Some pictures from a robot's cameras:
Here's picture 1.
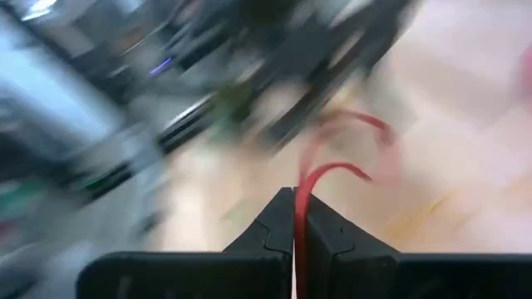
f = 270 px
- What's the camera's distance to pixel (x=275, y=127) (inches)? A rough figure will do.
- 11 inches
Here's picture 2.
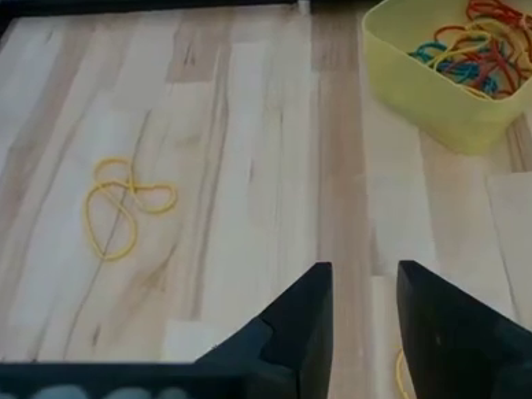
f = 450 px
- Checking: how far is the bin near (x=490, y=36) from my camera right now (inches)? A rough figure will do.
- 14 inches
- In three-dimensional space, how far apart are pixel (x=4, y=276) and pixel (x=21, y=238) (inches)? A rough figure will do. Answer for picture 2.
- 1 inch
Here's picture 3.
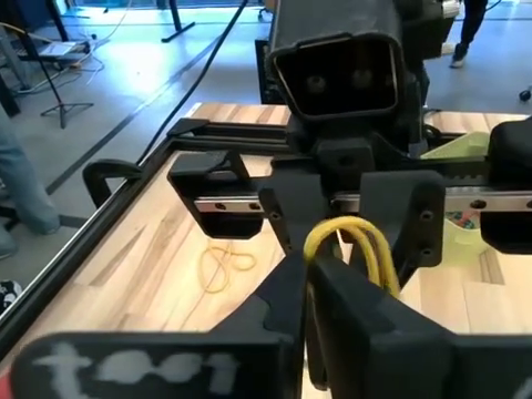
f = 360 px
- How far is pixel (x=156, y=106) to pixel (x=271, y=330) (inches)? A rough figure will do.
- 117 inches
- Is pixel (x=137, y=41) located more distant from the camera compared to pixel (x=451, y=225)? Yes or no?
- Yes
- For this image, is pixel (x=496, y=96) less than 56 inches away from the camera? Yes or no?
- No
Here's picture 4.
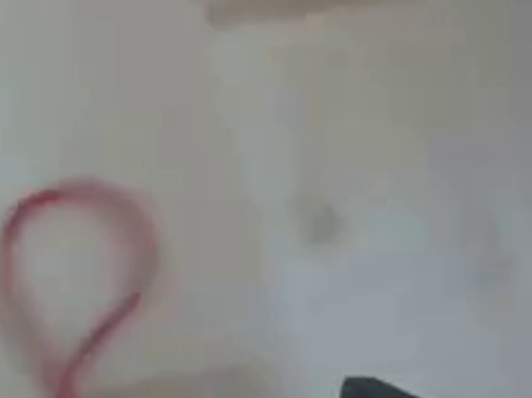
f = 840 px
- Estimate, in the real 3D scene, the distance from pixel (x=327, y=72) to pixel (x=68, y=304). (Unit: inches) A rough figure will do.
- 3 inches
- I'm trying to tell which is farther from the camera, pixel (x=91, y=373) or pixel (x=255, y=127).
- Pixel (x=255, y=127)
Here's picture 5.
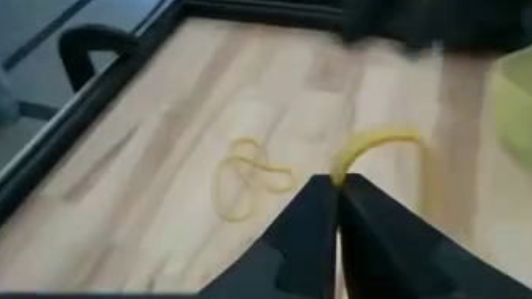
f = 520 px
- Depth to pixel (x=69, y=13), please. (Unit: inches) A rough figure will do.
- 94 inches
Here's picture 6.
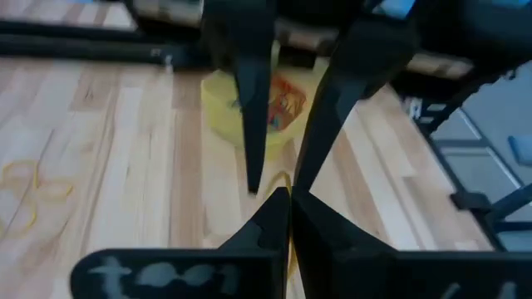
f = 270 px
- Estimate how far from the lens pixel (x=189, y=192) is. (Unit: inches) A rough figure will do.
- 13 inches
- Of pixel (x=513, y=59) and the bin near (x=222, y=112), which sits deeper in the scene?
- The bin near (x=222, y=112)
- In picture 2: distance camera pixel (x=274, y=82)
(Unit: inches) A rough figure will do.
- 16 inches
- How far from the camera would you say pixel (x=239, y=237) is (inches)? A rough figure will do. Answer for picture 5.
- 16 inches
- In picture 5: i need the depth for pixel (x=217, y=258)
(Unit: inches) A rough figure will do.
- 15 inches
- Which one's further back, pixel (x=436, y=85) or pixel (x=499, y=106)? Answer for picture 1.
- Pixel (x=436, y=85)
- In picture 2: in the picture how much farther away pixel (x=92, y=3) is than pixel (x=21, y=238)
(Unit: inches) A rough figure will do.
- 5 inches
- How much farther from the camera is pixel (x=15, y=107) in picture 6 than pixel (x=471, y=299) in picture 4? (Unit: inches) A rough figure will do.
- 6 inches
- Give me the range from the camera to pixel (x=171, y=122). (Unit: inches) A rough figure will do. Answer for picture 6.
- 15 inches
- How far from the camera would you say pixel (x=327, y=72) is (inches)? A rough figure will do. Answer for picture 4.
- 8 inches
